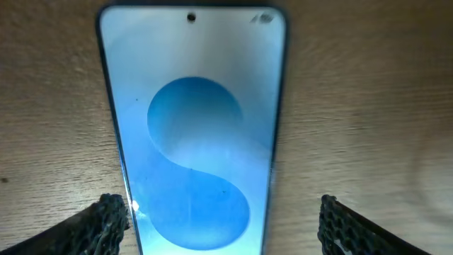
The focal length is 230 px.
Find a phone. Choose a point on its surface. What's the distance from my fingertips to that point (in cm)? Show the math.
Where the fingertips would meet: pixel (224, 209), depth ≈ 9.5 cm
Phone: pixel (192, 57), depth ≈ 10.2 cm
Forward = object depth − fingertip depth = 10.2 − 9.5 = 0.7 cm
Right of the fingertips ≈ -1.4 cm
Down from the fingertips ≈ -6.5 cm
Straight-line distance = √(forward² + right² + down²) = √(0.7² + (-1.4)² + (-6.5)²) = 6.7 cm
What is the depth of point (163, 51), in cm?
10.1
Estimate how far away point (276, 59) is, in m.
0.10
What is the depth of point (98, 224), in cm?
7.5
